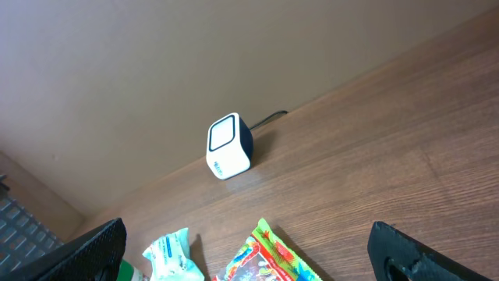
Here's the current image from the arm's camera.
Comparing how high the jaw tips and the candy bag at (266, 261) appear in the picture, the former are higher.
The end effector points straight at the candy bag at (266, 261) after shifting 2.0 centimeters right and 16.6 centimeters down.
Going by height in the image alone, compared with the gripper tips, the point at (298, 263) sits lower.
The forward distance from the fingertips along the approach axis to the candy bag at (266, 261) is 12.5 centimeters.
